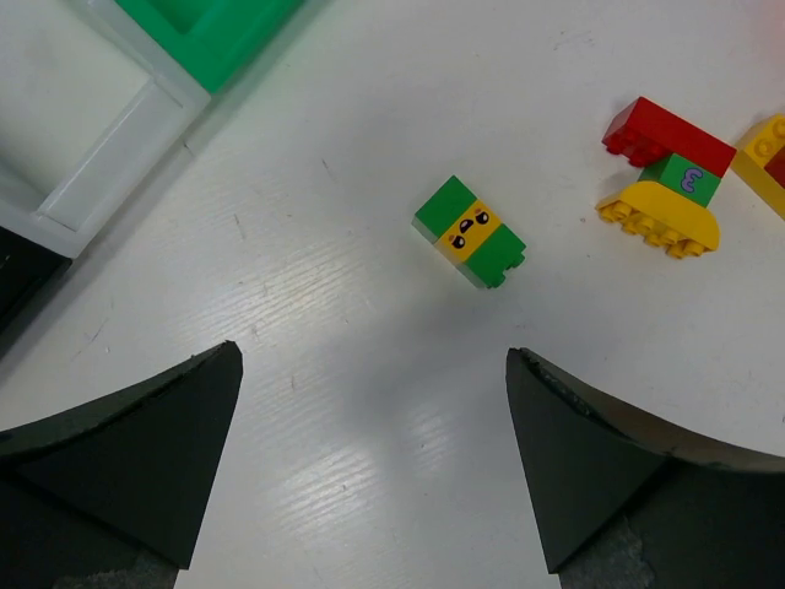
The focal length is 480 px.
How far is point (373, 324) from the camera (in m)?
0.297
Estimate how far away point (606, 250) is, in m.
0.299
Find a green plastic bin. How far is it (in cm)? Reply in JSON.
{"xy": [211, 37], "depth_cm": 25.3}
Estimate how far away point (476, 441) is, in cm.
29.7
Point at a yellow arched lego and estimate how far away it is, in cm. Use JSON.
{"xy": [653, 211], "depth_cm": 26.8}
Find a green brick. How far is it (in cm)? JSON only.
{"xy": [675, 172], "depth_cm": 26.9}
